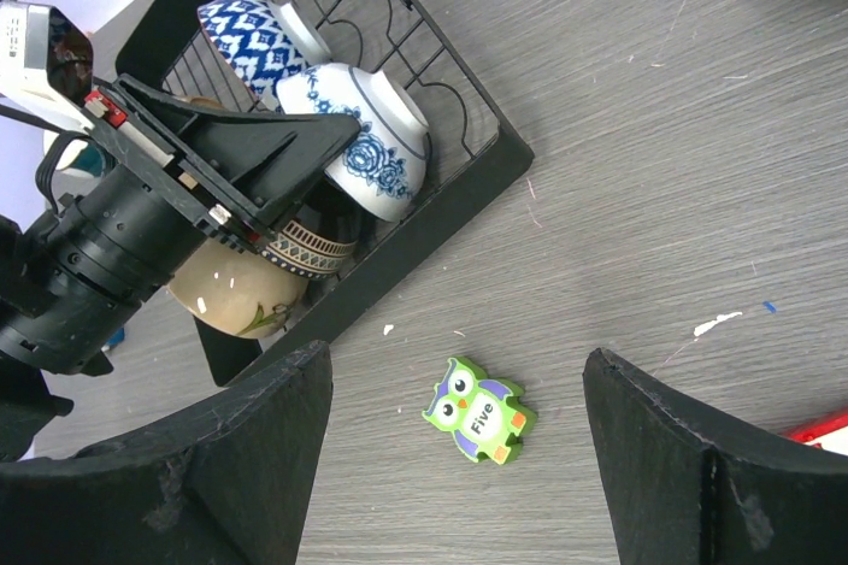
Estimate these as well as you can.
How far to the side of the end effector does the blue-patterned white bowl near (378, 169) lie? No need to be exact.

5 cm to the left

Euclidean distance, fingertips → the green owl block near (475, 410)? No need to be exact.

~20 cm

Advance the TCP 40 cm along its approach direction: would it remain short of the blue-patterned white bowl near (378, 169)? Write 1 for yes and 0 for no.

0

